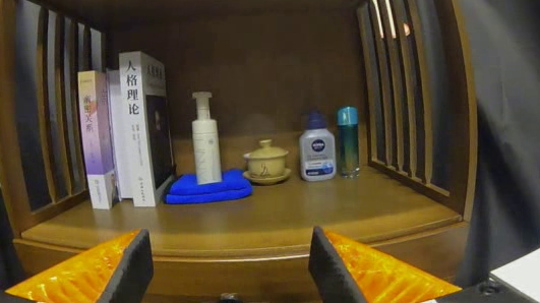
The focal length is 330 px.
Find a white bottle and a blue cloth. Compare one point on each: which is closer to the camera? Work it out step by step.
White bottle: at (202, 126), depth ≈ 55.4 cm
Blue cloth: at (189, 192), depth ≈ 48.7 cm
Depths: 48.7 < 55.4
Answer: blue cloth
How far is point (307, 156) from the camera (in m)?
0.56
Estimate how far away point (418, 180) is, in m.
0.42
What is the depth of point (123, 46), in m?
0.67
